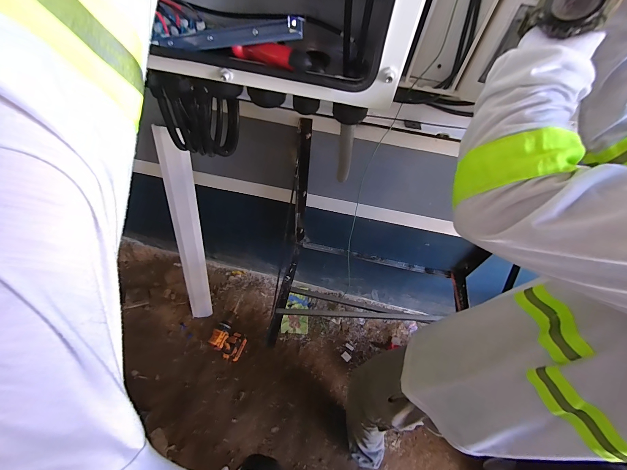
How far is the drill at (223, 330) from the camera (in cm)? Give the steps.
Edges: (242, 299), (207, 342)
Real span ≈ 25.8 cm
Span in pixels = sqrt((242 - 207)^2 + (342 - 299)^2) = 55 px
Focal length ≈ 270 px
Depth = focal length * real span / span in pixels = 270 * 25.8 / 55 = 126.7 cm
